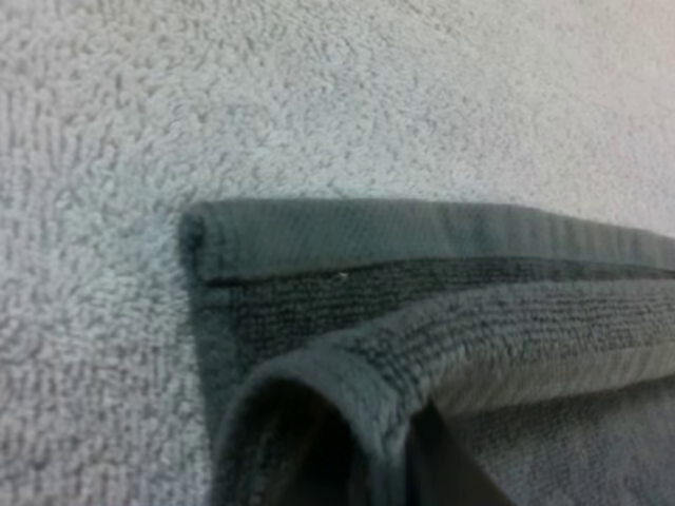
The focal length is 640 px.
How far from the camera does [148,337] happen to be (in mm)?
109

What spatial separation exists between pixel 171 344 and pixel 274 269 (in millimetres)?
23

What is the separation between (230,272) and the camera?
112 mm

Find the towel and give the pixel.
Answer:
[443, 317]

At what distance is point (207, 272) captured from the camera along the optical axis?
110mm

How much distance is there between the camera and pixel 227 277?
0.367 ft

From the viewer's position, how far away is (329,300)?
125 mm

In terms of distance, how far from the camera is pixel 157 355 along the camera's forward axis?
0.355 feet

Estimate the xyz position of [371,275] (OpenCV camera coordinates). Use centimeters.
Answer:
(0.4, 0.2, 13.3)

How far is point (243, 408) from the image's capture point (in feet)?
0.32

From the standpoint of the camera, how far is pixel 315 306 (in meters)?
0.12

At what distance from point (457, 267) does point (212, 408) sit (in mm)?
70

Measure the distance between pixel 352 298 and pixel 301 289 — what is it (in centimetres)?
1.2

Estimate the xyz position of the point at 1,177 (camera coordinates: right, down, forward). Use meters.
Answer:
(-0.055, -0.014, 0.101)

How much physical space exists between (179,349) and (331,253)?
0.120ft
